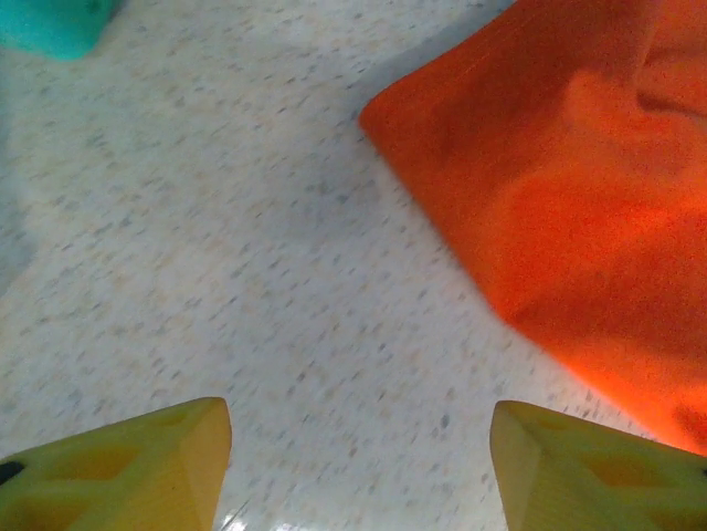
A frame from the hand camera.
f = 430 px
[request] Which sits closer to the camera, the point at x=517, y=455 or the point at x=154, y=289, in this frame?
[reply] Looks like the point at x=517, y=455.
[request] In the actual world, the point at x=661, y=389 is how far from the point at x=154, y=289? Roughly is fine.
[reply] Close to 215 mm.
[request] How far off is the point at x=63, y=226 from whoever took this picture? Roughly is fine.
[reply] Maybe 185 mm.
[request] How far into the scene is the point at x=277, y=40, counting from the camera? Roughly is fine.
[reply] 192 mm, roughly.
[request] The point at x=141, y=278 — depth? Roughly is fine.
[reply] 184 mm.
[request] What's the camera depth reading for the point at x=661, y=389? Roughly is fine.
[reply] About 173 mm.
